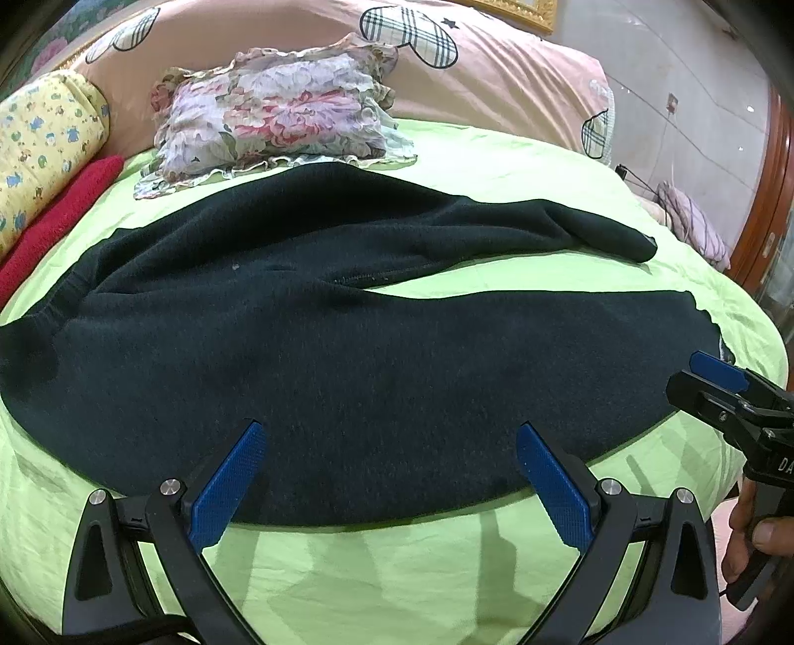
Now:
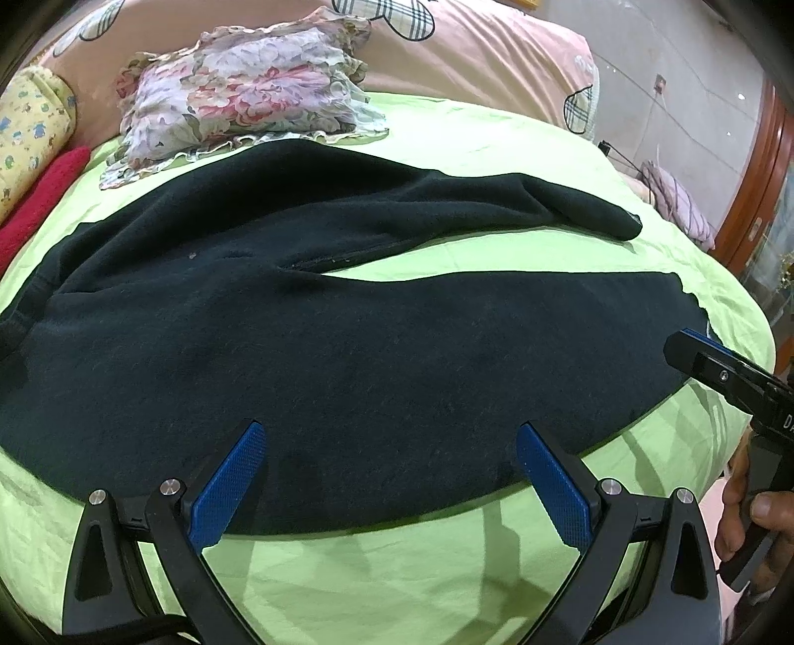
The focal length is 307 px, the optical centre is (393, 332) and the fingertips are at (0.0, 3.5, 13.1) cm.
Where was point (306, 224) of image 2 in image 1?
[343, 243]
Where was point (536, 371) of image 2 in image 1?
[558, 383]
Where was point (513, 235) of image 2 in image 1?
[537, 258]
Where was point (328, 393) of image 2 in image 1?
[367, 402]
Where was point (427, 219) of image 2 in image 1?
[456, 243]
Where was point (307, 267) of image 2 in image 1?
[349, 283]
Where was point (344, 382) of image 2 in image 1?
[382, 392]
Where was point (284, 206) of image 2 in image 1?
[321, 225]
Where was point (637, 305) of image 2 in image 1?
[652, 322]
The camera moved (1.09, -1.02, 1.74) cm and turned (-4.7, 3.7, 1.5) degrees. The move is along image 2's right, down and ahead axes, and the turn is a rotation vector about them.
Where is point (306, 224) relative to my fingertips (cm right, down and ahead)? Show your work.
Match in image 1: (343, 243)
Lens distortion: too large to triangulate
Depth by eye ≈ 22.2 cm
Right of the camera ≈ -6.8 cm
Down from the camera ≈ -8.5 cm
Offset = (right, down, depth) − fingertips = (-6.8, -8.5, 22.2) − (0.0, 3.5, 13.1) = (-6.8, -12.0, 9.1) cm
If I closed now, would that point be between the fingertips? no
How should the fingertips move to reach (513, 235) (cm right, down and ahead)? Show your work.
Match in image 1: (537, 258)
Lens distortion: too large to triangulate
Depth by eye ≈ 26.8 cm
Right of the camera ≈ 11.5 cm
Down from the camera ≈ -9.3 cm
Offset = (right, down, depth) − fingertips = (11.5, -9.3, 26.8) − (0.0, 3.5, 13.1) = (11.5, -12.8, 13.7) cm
If I closed now, would that point be between the fingertips? no
